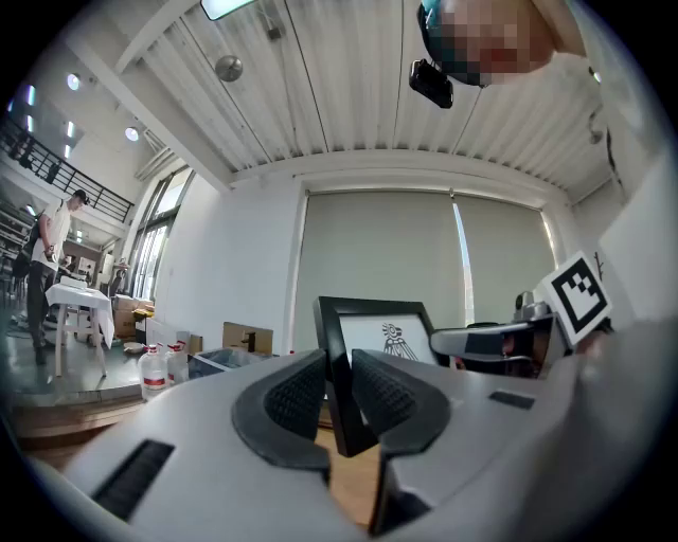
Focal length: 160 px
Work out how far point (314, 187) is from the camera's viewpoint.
Approximately 187.4 cm.

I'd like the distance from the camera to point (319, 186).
It's roughly 185.6 cm from the lens.

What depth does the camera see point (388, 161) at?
158.4 cm or so.

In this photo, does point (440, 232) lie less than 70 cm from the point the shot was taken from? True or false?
False.

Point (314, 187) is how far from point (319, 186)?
The distance is about 7.1 cm.

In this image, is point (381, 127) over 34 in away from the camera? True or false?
True.

